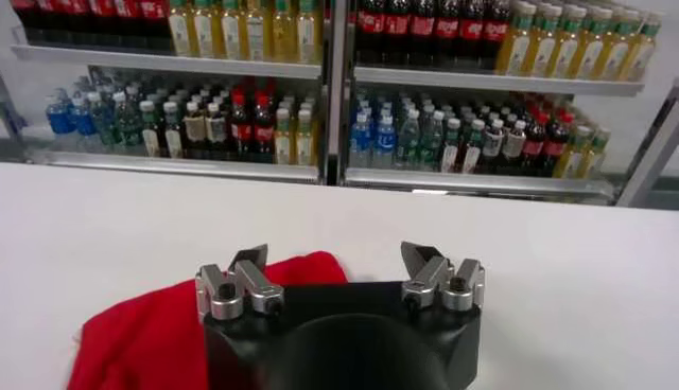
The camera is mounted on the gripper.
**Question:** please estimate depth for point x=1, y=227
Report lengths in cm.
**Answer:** roughly 24.8 cm

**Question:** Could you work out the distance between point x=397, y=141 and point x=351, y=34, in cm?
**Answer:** roughly 38.5 cm

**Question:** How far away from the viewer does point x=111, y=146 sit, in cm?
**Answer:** roughly 116.4 cm

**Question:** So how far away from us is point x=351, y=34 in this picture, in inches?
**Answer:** roughly 35.9 in

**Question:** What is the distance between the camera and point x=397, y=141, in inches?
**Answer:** roughly 46.1 in

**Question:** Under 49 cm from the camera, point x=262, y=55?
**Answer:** no

